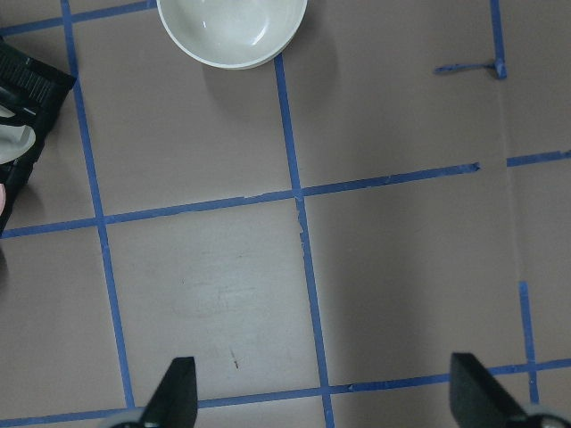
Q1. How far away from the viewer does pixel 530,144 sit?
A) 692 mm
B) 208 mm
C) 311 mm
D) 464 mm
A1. D)

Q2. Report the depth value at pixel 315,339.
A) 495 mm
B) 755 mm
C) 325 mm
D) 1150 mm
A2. A)

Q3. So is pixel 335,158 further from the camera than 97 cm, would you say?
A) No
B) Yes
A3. A)

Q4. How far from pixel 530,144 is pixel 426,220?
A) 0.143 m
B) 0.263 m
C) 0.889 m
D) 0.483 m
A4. A)

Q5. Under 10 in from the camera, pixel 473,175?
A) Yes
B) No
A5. B)

